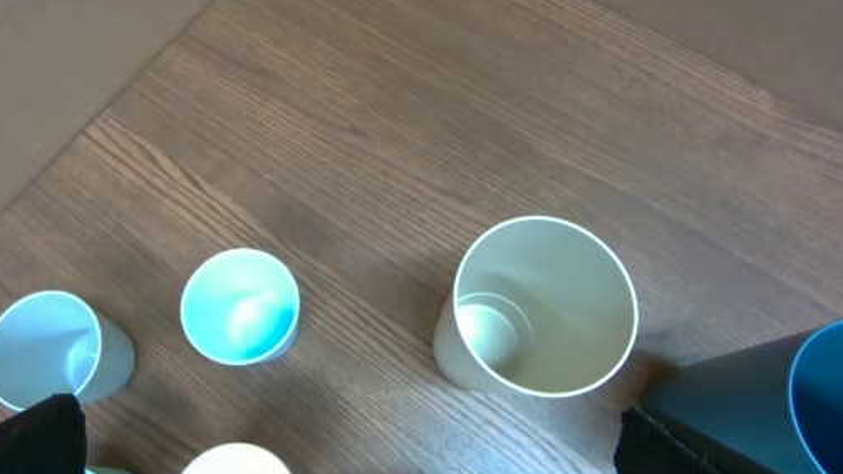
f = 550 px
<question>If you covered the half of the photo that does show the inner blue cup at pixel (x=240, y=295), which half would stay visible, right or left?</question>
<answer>right</answer>
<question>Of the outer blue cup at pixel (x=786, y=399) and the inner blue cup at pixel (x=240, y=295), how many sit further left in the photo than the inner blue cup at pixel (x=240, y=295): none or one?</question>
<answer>none</answer>
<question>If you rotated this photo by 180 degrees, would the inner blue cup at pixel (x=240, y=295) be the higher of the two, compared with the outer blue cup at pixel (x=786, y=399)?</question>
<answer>no</answer>
